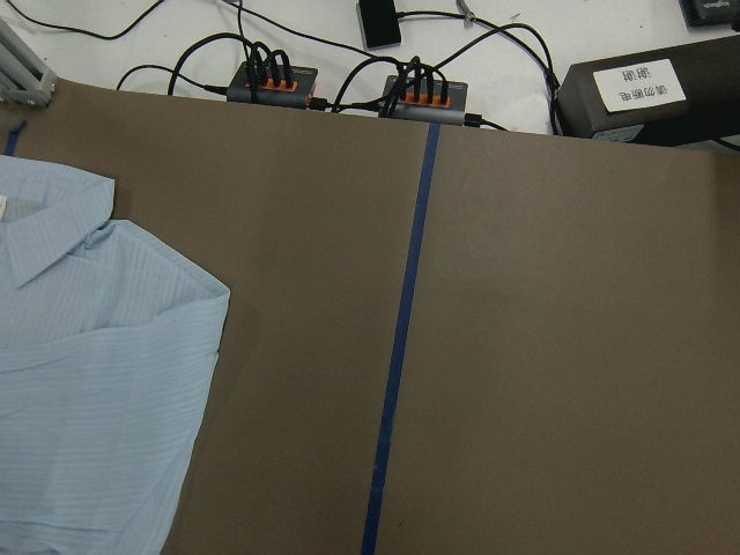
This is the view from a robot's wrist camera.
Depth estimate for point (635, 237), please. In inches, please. Approximately 17.9in.
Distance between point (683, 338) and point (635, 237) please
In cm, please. Approximately 9.1cm.
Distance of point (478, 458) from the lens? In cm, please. Approximately 41.1cm.
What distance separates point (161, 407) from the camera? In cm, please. Approximately 43.5cm.
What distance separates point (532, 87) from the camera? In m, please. Approximately 0.622m.
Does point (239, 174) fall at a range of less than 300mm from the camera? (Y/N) N.
